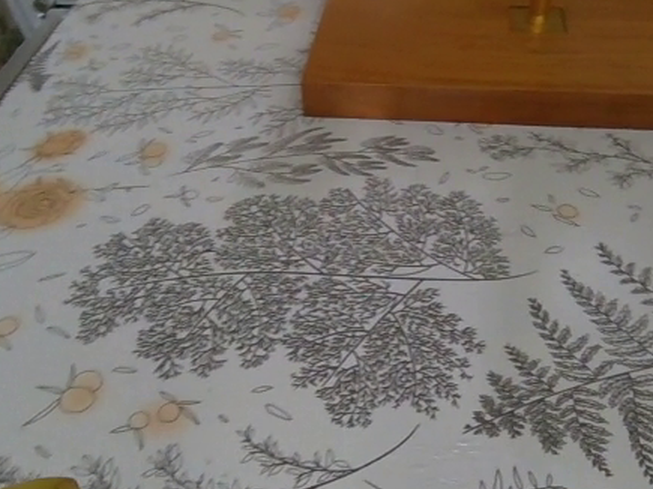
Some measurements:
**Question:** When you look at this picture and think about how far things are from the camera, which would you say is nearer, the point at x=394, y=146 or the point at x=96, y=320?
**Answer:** point at x=96, y=320

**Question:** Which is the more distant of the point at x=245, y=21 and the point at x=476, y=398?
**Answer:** point at x=245, y=21

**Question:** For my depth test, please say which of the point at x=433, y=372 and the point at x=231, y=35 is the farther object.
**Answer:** point at x=231, y=35

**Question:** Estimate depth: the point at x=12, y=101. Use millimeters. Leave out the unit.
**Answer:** 307

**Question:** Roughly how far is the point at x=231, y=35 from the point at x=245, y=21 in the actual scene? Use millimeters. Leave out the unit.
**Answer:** 16

